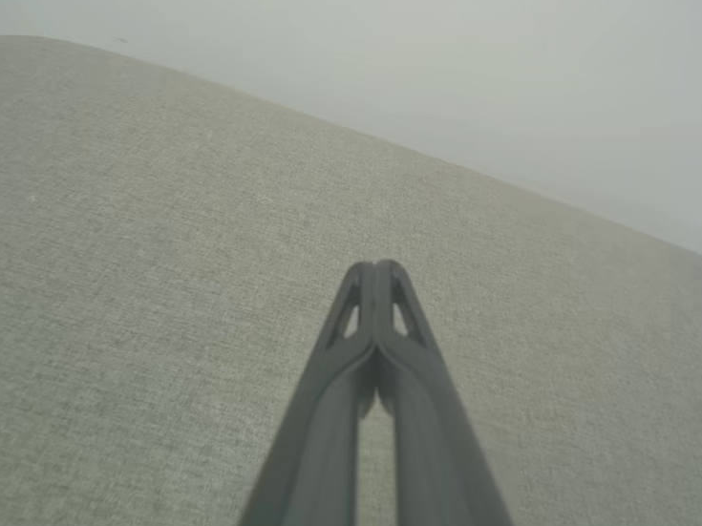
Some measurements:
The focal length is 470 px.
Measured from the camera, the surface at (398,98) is 0.650 m away.
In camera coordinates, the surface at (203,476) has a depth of 0.185 m.
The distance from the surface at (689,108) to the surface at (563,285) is 0.457 m.
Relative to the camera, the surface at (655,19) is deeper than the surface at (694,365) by 0.224 m.
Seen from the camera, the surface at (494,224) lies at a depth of 0.383 m.
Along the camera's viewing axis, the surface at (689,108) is 0.590 m out.
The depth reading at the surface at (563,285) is 0.341 m.
